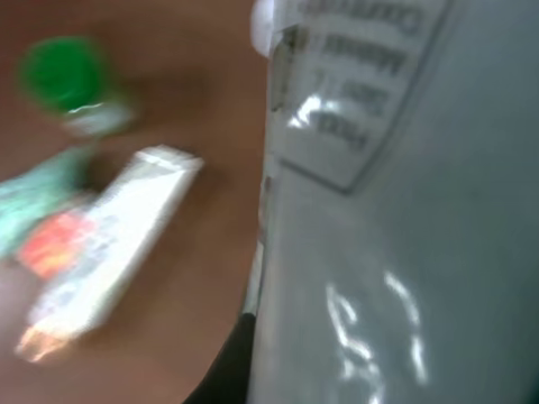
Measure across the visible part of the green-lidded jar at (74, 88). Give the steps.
Actual span ≈ 6.5 cm
Opposite edges: (45, 106), (106, 70)
Span in pixels = √((106 − 45)² + (106 − 70)²) = 71 px
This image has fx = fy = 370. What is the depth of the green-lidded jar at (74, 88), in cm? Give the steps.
Depth = focal length × actual span ÷ span in pixels = 370 × 6.5 ÷ 71 = 33.9 cm
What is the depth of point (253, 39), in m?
0.425
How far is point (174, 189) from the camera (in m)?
0.354
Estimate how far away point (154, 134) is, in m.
0.402
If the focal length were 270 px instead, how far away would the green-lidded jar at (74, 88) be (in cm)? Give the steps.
Depth = focal length × actual span ÷ span in pixels = 270 × 6.5 ÷ 71 = 24.7 cm
